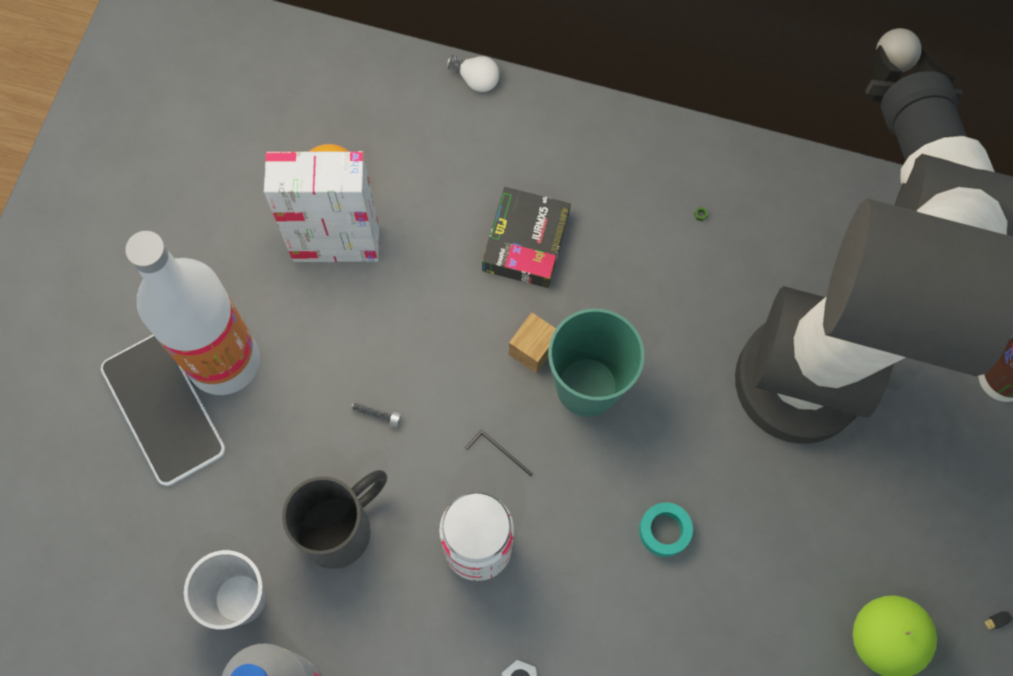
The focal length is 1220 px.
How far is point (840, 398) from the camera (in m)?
1.128
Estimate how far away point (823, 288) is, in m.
1.292
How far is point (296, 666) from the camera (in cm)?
102.1
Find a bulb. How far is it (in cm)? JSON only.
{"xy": [476, 71], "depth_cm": 132.8}
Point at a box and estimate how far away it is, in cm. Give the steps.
Location: (525, 237)
Edges: (514, 279), (537, 195)
Size in pixels = sqrt((537 - 514)**2 + (279 - 195)**2) = 87 px
True size ~ 9.4 cm
Distance = focal length * true size / size in pixels = 1220 * 9.4 / 87 = 131.8 cm
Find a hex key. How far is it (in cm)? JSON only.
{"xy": [498, 447], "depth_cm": 123.1}
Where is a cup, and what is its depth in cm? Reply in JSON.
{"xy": [224, 590], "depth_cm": 118.2}
